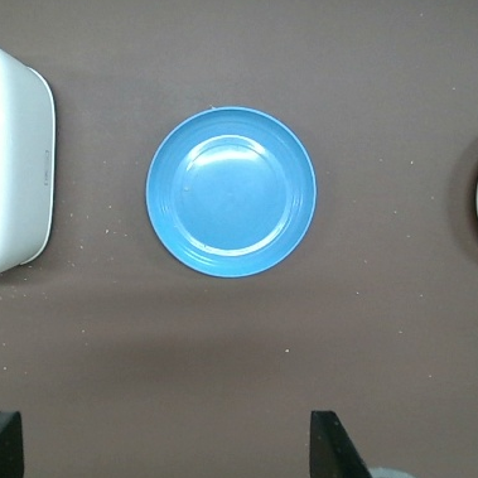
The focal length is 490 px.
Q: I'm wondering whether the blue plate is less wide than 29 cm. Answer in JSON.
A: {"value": true}
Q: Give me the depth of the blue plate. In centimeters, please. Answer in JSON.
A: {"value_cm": 58.8}
